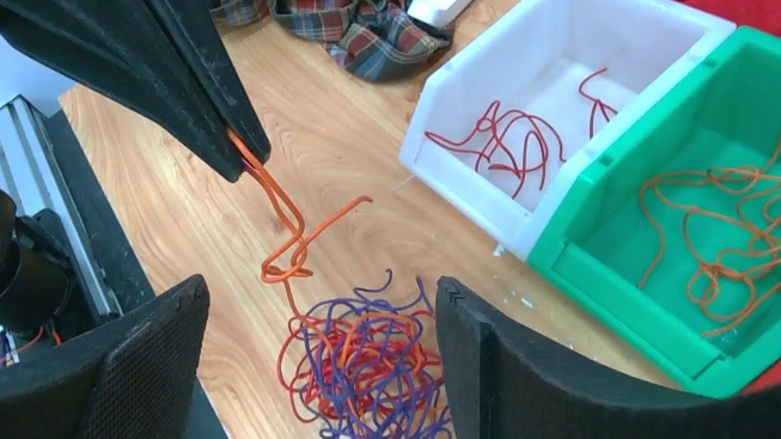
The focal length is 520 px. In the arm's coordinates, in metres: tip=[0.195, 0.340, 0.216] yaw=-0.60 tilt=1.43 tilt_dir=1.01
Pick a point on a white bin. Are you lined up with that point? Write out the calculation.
White bin: at (589, 25)
Spot straight below the gripper: (418, 422)
Error right in the image ≈ 0.152 m
Error up in the image ≈ 0.261 m
Image right, in the arm's axes = (cos(yaw), sin(yaw)) = (cos(-0.60), sin(-0.60)) = (0.825, -0.565)
Image up, in the arm's axes = (-sin(yaw), cos(yaw)) = (0.565, 0.825)
Move = error right × image right + error up × image up = 0.152 × (0.825, -0.565) + 0.261 × (0.565, 0.825) = (0.273, 0.129) m
New position = tip + move = (0.195, 0.340) + (0.273, 0.129) = (0.468, 0.469) m
Distance to move = √(0.273² + 0.129²) = 0.302 m
Lined up (within 0.02 m)? 0.302 ≥ 0.02, so no
